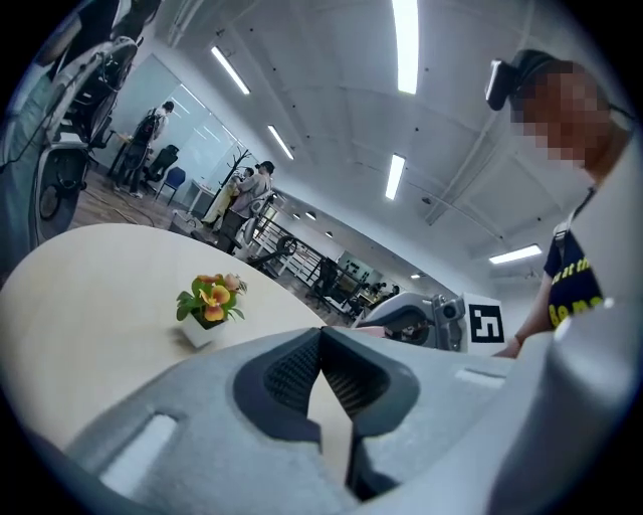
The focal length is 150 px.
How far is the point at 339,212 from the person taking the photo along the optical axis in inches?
178.87

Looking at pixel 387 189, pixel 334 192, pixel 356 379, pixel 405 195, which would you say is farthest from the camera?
pixel 334 192

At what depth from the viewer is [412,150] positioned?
2.32 m

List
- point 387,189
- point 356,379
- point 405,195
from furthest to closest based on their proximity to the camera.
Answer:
1. point 405,195
2. point 387,189
3. point 356,379

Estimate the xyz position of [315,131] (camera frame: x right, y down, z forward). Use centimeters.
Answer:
(-11.0, -331.0, 347.4)

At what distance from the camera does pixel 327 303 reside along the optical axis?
3.66m

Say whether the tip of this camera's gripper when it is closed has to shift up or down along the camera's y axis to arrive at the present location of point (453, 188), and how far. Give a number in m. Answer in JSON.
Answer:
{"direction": "up", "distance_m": 1.259}

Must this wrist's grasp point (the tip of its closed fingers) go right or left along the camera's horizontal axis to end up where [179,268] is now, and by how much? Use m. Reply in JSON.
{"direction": "left", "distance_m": 0.444}

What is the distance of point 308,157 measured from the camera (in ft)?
14.91

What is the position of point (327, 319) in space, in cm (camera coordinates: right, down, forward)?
(13.9, 132.2, 288.7)

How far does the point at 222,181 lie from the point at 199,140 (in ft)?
4.25

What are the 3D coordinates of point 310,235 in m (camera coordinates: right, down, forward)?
(-0.317, -0.607, 5.255)

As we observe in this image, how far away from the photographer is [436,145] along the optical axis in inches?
73.43

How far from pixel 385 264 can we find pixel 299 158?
15.496ft

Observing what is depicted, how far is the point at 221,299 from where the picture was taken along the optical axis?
0.23 metres

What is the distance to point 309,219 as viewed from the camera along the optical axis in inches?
208.37

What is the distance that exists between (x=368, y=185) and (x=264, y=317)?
15.556ft

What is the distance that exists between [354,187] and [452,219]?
2887 mm

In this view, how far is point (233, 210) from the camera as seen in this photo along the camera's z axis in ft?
5.89

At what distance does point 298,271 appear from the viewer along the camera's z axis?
441.5 cm

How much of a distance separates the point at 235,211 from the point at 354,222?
336.1 cm

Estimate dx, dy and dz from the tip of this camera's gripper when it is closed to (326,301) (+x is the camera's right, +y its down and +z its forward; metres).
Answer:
(0.138, 1.123, 3.505)

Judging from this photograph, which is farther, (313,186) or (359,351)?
(313,186)

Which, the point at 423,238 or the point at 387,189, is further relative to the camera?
the point at 423,238

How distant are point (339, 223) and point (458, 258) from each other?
12.030ft

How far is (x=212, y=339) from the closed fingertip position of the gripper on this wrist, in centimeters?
29.6

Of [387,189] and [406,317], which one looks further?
[387,189]
